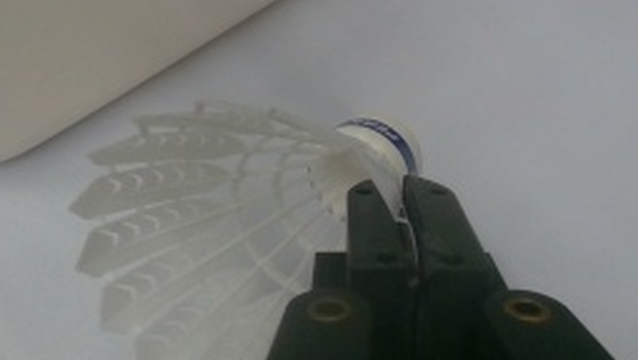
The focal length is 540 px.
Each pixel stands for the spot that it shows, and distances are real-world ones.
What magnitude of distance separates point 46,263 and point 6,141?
4.3cm

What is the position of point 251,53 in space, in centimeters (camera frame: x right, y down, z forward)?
(-2.7, -5.2, 22.6)

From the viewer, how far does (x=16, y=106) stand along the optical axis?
0.567 ft

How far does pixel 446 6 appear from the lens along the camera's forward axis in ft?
0.799

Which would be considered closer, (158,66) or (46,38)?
(46,38)

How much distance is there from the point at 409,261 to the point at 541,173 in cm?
14.6

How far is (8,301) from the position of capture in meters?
0.179

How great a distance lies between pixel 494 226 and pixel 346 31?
0.103 metres

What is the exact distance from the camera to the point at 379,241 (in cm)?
9.0

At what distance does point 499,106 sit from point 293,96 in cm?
8.4

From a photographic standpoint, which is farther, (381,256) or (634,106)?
(634,106)

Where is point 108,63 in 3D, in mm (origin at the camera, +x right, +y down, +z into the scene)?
(-70, -39, 185)

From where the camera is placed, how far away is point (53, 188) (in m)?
0.197

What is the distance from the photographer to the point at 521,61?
233 millimetres

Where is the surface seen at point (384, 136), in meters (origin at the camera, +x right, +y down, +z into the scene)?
(0.018, -0.012, 0.150)

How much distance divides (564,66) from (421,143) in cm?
7.8

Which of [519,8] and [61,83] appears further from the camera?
[519,8]

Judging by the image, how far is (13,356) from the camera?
0.566 ft

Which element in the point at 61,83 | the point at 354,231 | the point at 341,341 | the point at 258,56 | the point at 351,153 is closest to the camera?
the point at 341,341

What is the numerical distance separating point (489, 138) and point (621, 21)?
0.318 ft

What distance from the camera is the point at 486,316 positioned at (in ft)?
0.232

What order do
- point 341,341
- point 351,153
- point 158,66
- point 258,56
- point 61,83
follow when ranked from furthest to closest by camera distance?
point 258,56
point 158,66
point 61,83
point 351,153
point 341,341

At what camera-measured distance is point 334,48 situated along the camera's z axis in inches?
9.06
